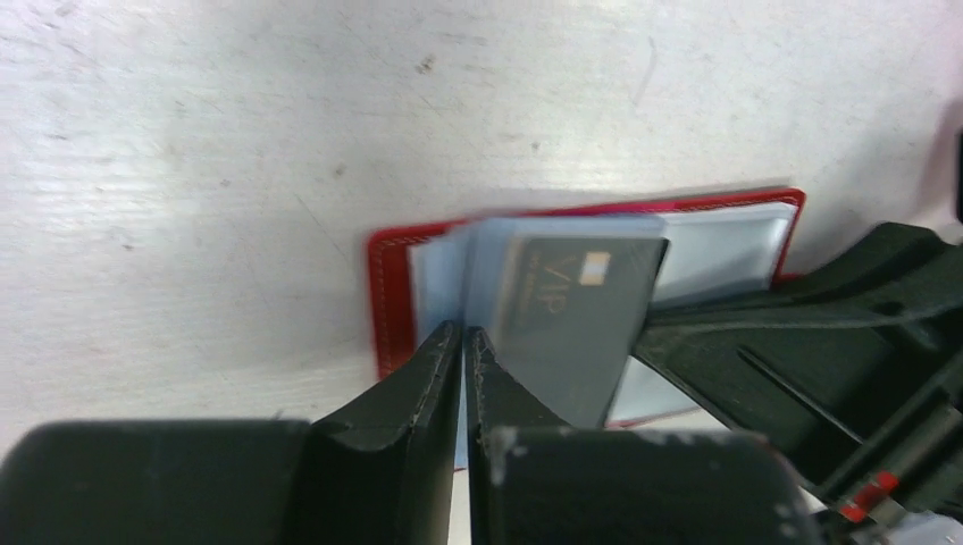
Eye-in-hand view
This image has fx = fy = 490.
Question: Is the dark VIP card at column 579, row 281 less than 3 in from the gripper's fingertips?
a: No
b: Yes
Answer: b

